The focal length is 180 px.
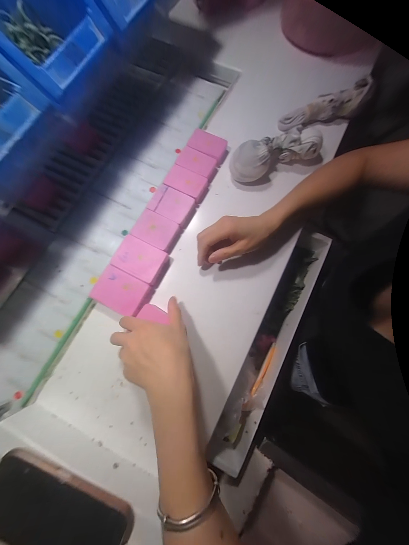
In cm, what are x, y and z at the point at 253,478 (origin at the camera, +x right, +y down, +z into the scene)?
(8.2, 34.5, 29.5)

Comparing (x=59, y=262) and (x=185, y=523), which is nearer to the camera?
(x=185, y=523)

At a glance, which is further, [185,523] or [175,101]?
[175,101]

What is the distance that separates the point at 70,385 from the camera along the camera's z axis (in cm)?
26.6

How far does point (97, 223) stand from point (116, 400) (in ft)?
0.95

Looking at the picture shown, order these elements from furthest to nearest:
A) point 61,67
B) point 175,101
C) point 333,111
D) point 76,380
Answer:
point 175,101 > point 333,111 > point 76,380 > point 61,67

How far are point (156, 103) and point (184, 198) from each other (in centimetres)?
23.9

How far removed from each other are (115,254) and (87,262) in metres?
0.06

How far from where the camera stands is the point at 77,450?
232 mm

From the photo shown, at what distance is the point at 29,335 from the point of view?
0.898 feet

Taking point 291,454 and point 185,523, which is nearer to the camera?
point 185,523

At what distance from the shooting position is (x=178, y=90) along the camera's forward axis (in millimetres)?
373

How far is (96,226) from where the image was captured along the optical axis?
31.5cm

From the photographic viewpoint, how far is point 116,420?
25.8 cm

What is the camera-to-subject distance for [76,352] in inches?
10.96

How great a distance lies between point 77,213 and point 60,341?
22.0 cm

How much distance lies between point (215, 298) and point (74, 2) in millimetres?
408

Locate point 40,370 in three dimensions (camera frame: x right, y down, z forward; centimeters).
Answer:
(-25.0, 15.0, 26.9)

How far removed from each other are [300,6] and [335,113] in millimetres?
168

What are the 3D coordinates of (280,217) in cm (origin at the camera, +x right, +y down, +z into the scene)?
(11.4, -8.3, 26.6)

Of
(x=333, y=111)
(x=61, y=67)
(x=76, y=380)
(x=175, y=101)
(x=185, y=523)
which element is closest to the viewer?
(x=185, y=523)

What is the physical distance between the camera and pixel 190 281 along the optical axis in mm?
298

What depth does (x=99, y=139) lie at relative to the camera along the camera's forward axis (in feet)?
1.18
